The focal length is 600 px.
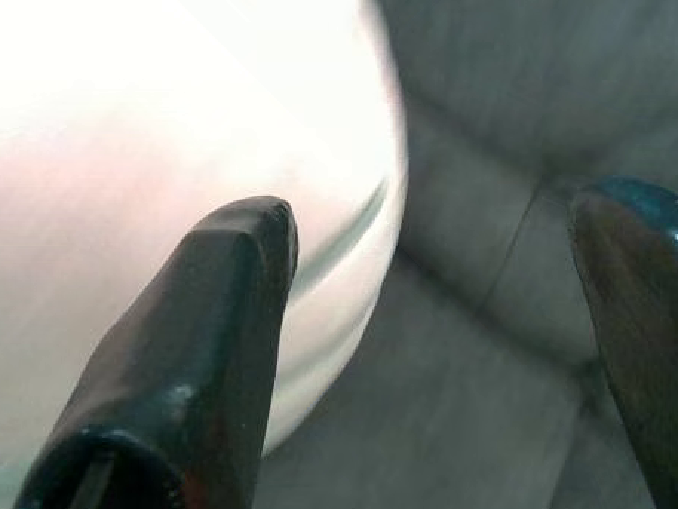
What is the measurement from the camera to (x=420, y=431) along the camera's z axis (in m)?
0.442

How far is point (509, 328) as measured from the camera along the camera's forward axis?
49.2 cm

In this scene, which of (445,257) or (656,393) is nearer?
(656,393)

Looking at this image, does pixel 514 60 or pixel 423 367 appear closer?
pixel 514 60

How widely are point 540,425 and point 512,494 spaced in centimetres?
7.2

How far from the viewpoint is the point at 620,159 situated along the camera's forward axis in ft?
1.340

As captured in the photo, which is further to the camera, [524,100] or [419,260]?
[419,260]

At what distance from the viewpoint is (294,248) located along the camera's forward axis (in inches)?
4.02

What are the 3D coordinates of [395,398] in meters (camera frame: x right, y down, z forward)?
(0.042, 0.106, 0.448)

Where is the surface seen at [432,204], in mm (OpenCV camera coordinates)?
(73, -40, 466)

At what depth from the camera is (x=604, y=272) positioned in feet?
0.281

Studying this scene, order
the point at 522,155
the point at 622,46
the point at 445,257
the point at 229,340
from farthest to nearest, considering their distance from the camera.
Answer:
1. the point at 445,257
2. the point at 522,155
3. the point at 622,46
4. the point at 229,340

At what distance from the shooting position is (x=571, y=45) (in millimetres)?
389

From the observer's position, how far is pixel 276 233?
0.275 feet

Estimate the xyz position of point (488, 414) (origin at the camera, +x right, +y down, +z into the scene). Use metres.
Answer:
(0.119, 0.126, 0.478)

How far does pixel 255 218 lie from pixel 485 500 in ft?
1.368

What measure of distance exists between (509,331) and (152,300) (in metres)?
0.460

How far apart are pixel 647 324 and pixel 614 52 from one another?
0.370m

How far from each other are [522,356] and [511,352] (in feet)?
0.035

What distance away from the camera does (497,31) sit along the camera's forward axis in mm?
400

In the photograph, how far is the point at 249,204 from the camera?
8.8cm

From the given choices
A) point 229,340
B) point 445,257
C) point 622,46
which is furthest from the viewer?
point 445,257

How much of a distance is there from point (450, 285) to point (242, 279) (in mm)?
434
